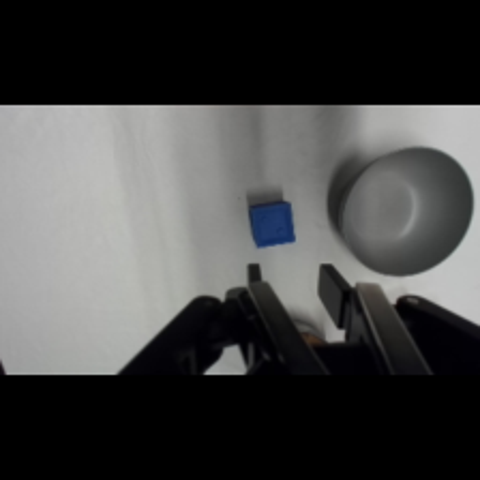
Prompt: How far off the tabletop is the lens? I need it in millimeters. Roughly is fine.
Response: 410mm

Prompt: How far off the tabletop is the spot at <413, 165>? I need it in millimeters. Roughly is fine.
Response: 16mm

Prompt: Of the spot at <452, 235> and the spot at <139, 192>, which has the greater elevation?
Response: The spot at <452, 235>

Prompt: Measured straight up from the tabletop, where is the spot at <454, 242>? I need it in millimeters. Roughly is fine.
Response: 52mm

